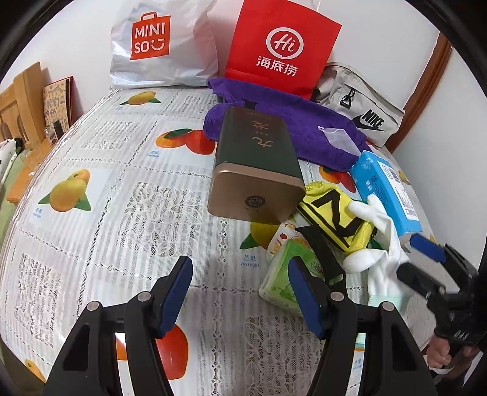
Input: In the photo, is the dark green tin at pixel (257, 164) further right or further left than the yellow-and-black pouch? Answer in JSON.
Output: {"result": "left"}
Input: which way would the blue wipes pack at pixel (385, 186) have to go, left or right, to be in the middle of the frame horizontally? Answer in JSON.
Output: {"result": "left"}
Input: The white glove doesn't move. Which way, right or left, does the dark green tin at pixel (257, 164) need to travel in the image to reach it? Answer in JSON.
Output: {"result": "right"}
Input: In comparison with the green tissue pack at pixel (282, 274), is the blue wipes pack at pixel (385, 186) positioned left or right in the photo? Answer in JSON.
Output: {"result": "right"}
